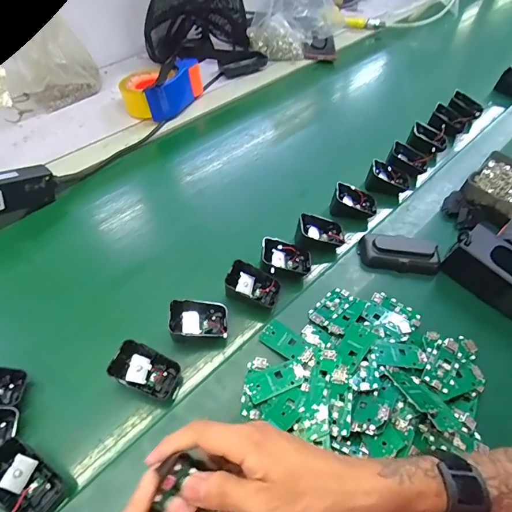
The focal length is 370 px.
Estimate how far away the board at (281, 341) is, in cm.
43.7
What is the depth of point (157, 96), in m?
0.686
